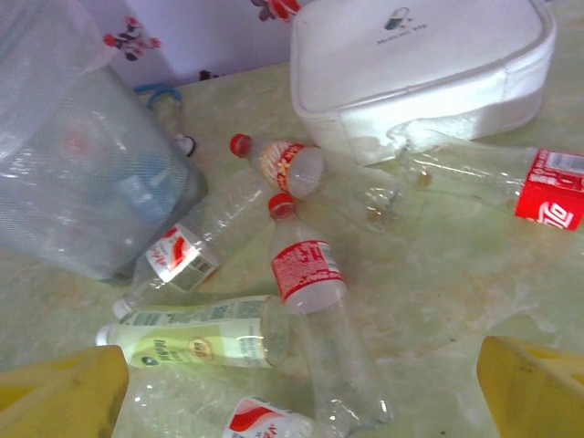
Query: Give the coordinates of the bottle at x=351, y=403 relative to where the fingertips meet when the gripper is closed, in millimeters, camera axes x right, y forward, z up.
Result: (43, 186, -109)
